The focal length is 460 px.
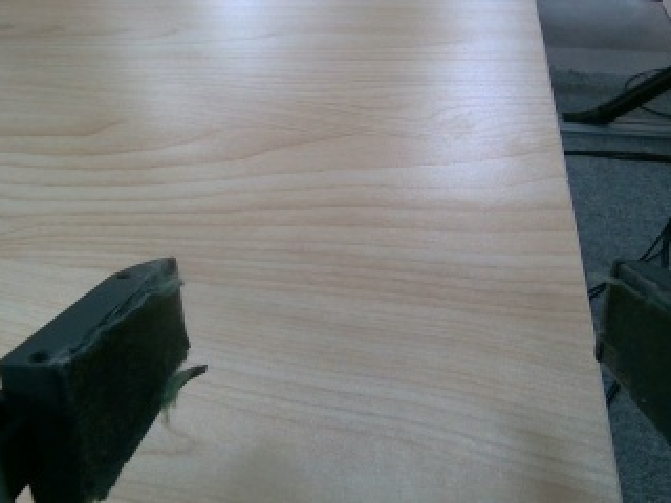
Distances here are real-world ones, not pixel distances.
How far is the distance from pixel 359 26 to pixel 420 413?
0.765 feet

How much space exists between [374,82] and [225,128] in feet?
0.25

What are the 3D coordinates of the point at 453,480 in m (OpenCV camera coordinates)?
(0.028, 0.055, 0.108)

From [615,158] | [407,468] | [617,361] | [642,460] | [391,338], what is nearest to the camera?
[617,361]

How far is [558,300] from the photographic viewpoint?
0.14 meters

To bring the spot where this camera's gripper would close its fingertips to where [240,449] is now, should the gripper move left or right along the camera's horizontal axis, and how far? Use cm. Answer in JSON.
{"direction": "left", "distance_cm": 3.7}

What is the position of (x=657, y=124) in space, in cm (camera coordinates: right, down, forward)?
(99.3, -39.2, 135.6)

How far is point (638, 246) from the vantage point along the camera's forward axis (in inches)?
41.92

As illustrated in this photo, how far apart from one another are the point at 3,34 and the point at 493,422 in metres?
0.36

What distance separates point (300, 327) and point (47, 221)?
11.2cm

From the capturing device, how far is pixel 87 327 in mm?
66

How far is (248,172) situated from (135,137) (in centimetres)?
6.3

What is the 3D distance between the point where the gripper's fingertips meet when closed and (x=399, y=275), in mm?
37

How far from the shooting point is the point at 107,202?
0.18 meters

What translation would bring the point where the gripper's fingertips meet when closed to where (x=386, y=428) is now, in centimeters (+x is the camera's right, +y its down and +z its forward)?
(0.0, 3.9, 0.5)

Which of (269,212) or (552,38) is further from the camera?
(552,38)

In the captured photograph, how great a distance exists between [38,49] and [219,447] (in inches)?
10.87

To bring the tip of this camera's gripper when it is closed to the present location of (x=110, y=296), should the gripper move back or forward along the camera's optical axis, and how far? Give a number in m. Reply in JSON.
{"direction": "back", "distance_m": 0.037}

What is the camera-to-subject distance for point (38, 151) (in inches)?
8.16

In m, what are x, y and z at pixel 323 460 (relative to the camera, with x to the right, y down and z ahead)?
(-0.003, 0.052, 0.113)

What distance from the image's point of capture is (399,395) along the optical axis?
123 millimetres

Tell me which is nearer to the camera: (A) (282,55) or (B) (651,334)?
(B) (651,334)

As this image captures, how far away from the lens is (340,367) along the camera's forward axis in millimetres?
129

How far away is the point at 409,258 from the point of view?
15.3 cm

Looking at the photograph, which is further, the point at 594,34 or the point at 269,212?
the point at 594,34

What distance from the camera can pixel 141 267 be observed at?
8.6 cm

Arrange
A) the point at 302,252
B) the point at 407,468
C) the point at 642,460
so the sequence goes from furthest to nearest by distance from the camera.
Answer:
1. the point at 642,460
2. the point at 302,252
3. the point at 407,468
